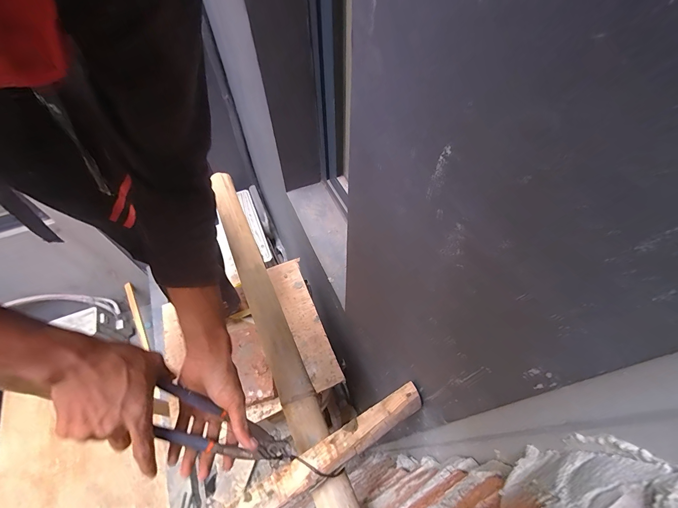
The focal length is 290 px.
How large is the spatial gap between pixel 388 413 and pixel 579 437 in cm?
26.7

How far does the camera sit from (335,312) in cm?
90.8

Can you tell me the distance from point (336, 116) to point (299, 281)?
0.474 m

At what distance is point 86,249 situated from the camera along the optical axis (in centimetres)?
200.1

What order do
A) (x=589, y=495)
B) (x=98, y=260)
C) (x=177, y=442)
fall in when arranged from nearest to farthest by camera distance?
(x=589, y=495), (x=177, y=442), (x=98, y=260)

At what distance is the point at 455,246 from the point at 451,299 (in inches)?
2.35

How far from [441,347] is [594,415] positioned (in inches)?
5.76

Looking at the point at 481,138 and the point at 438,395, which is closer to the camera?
the point at 481,138

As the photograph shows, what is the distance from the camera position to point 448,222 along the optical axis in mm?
228

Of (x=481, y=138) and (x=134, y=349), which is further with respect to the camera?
(x=134, y=349)

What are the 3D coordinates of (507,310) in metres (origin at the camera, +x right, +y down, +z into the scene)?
(0.116, 0.039, 0.202)

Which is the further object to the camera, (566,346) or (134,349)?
(134,349)

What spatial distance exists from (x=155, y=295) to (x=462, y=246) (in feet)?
8.113

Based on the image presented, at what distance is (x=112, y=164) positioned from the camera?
0.417 m

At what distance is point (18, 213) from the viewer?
1.287 ft

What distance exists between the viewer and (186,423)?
0.354 m

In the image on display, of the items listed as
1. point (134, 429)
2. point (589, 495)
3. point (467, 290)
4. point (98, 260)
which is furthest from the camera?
point (98, 260)

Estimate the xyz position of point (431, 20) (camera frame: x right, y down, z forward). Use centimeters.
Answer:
(5.4, -13.6, 17.2)

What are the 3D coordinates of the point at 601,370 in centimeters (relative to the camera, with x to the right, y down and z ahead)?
(14.0, 6.2, 15.7)

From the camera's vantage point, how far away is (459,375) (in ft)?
0.992

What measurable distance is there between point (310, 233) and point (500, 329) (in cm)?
74.7

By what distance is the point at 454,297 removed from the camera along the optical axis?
25.9 cm

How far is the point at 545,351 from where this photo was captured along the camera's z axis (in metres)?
0.184
